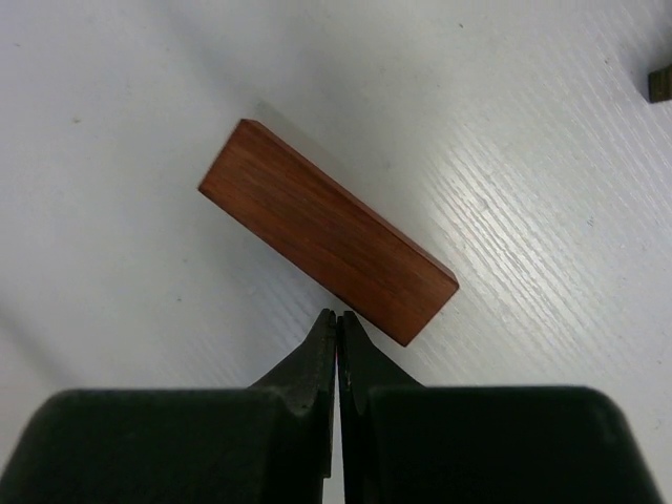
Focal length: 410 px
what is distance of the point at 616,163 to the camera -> About 130 mm.
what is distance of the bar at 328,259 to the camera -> About 129 mm.
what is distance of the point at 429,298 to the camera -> About 131 mm.
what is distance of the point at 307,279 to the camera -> About 152 mm.
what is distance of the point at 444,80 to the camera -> About 131 mm.
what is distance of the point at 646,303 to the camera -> About 139 mm.
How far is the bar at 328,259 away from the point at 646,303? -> About 110 mm.
